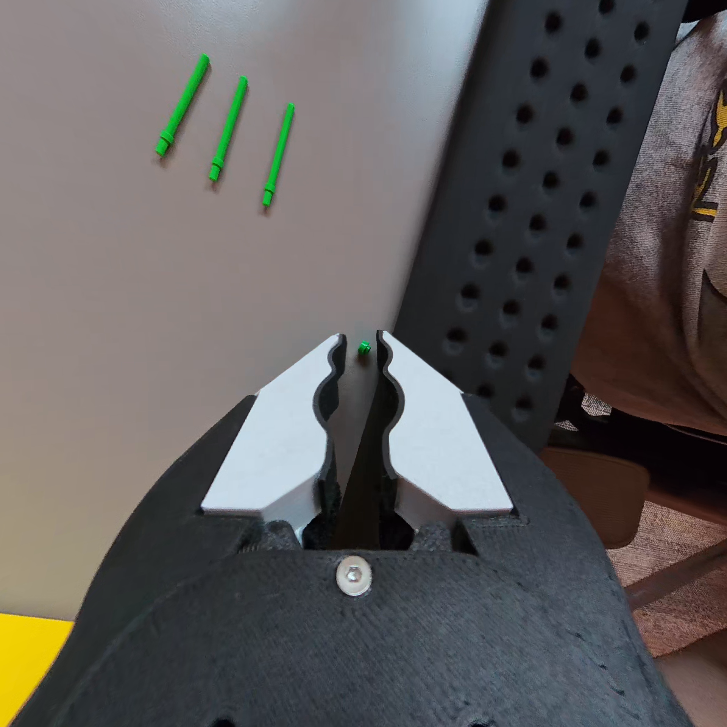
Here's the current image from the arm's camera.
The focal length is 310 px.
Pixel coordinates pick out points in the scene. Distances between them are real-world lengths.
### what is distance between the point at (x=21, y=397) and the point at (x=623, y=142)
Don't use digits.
Twelve inches.

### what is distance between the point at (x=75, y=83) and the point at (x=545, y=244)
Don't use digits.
Nine inches.

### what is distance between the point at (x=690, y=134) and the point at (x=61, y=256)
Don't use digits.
Thirteen inches.

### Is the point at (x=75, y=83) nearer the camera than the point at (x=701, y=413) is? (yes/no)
Yes.

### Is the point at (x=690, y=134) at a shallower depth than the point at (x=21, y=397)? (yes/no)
No.

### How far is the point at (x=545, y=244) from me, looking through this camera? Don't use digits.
Six inches.

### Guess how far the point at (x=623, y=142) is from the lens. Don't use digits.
Six inches.

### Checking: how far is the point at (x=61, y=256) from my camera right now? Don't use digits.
Five inches.

